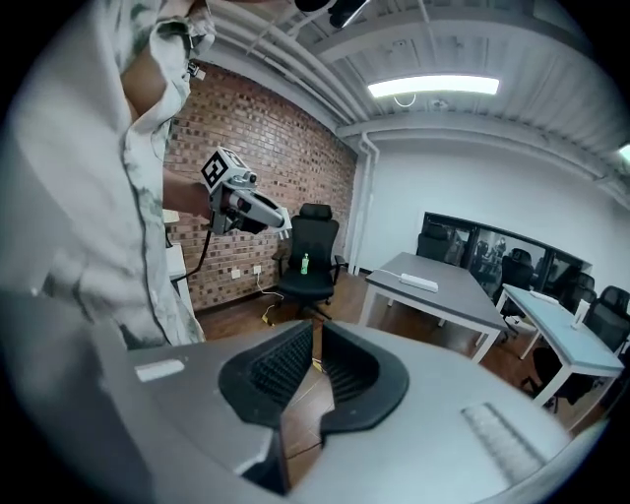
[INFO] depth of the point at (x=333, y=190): 6.9 feet
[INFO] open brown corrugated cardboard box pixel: not in this picture
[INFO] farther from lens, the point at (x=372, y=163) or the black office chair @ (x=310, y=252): the point at (x=372, y=163)
